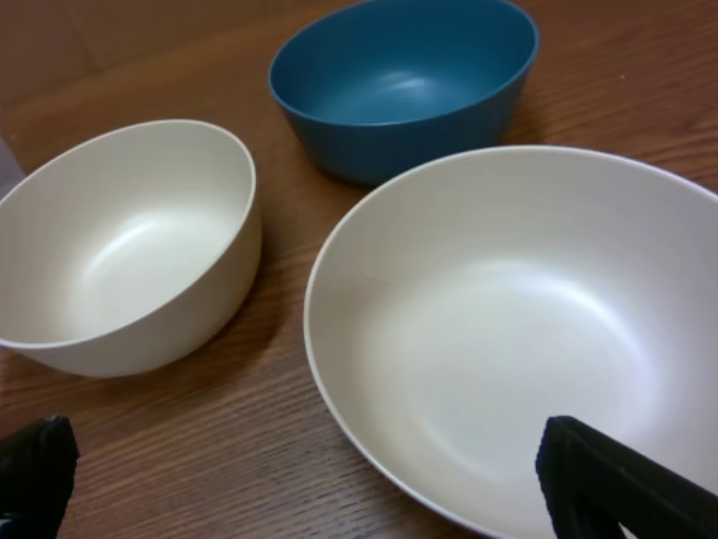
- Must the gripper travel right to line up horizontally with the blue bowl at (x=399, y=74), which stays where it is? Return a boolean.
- True
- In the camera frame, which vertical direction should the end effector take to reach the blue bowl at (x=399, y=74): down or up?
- Up
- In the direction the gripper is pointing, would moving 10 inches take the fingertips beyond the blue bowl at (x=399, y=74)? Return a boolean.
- False
